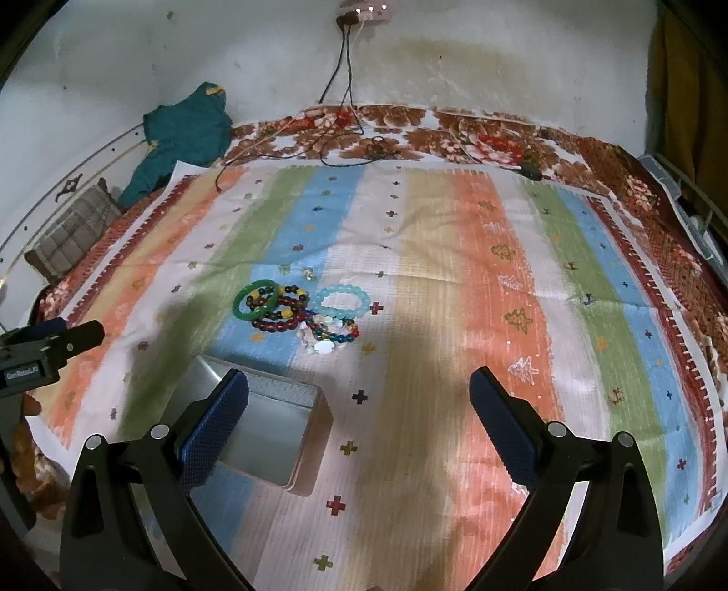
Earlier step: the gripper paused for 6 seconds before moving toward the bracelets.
(1) What's the distance from my viewpoint to the striped cloth at [501, 273]? (in inches) Round it. Format: JSON
Solution: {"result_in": 15}
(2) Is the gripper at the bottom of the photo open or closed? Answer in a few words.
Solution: It is open.
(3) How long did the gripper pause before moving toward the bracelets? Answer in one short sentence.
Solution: The gripper paused for 6 seconds.
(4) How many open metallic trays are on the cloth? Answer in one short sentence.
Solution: There is one open metallic tray on the cloth.
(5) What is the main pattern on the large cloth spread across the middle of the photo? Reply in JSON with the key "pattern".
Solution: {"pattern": "stripes"}
(6) Distance of the teal garment at [182, 132] from the lens? (in inches) Round it. Format: JSON
Solution: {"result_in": 29}
